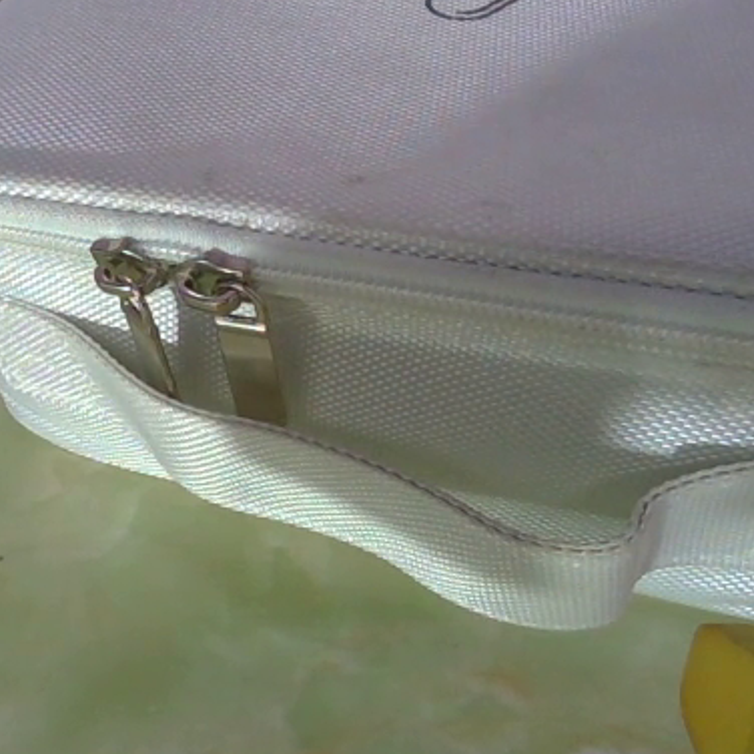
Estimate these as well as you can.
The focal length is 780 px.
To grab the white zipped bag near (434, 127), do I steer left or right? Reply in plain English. From the hand's current position, the white zipped bag near (434, 127) is to the right.
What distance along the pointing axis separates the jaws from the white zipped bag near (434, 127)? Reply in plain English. The along-axis distance from the fingertips to the white zipped bag near (434, 127) works out to 2.6 inches.
